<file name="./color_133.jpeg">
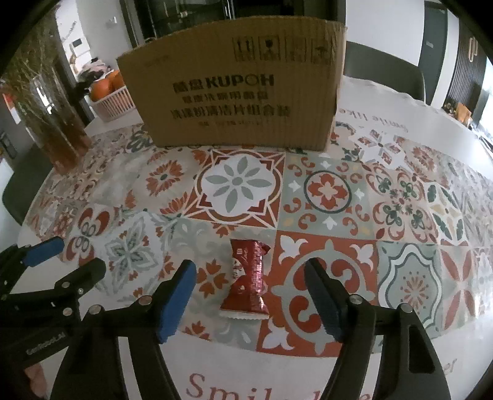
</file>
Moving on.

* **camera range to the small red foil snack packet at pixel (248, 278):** 12 cm
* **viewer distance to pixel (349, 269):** 13 cm
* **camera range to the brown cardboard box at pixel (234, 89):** 15 cm
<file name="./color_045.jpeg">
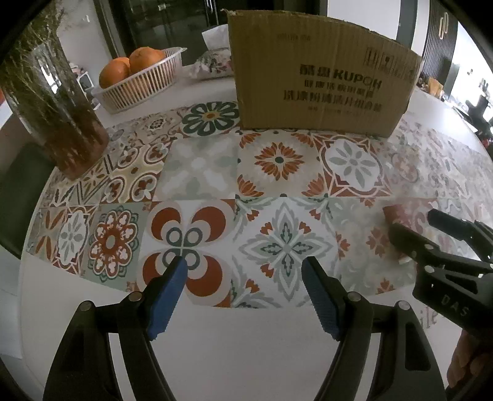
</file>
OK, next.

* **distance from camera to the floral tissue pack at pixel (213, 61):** 30 cm
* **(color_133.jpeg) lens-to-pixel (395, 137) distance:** 22 cm
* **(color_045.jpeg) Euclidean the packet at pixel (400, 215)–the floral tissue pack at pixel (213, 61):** 41 cm
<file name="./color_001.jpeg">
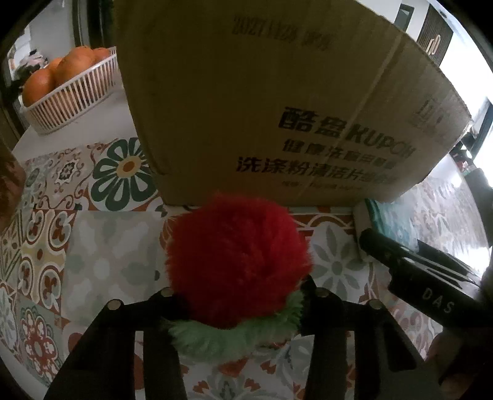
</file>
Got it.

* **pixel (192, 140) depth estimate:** 8 cm
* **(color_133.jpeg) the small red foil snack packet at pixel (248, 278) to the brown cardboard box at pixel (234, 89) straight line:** 17 cm
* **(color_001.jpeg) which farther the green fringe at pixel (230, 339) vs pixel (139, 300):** pixel (139, 300)
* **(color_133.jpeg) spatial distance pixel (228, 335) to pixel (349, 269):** 11 cm
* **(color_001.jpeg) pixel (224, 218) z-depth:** 8 cm
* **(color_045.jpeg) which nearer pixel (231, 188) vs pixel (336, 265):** pixel (336, 265)
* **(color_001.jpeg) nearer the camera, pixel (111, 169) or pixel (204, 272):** pixel (204, 272)
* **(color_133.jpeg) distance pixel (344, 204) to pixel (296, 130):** 9 cm
